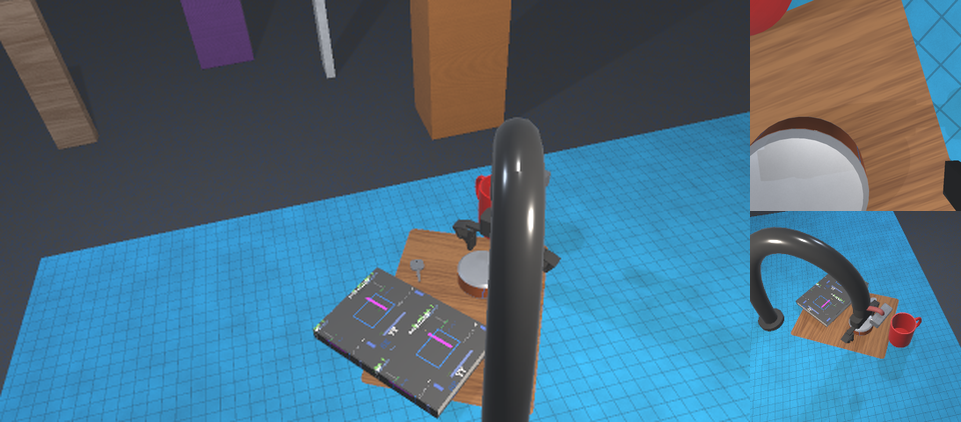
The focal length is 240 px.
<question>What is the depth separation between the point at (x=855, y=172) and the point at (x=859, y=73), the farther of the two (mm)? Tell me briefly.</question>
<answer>The point at (x=859, y=73) is farther by 22 mm.</answer>
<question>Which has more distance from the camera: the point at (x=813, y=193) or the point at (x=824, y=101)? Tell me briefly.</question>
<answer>The point at (x=824, y=101) sits farther back.</answer>
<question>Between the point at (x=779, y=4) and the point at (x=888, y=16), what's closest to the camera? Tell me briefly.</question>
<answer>The point at (x=779, y=4) sits closer.</answer>
